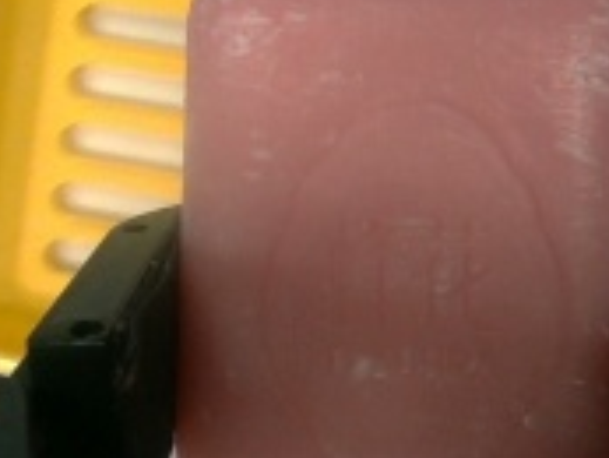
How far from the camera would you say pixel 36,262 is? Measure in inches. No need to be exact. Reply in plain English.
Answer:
9 inches.
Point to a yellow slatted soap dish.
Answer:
33,110
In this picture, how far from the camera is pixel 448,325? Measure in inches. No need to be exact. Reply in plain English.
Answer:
I'd say 3 inches.
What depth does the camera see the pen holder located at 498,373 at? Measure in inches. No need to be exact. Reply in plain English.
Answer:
I don't see the pen holder anywhere in the frame.
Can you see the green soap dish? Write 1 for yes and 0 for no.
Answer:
0
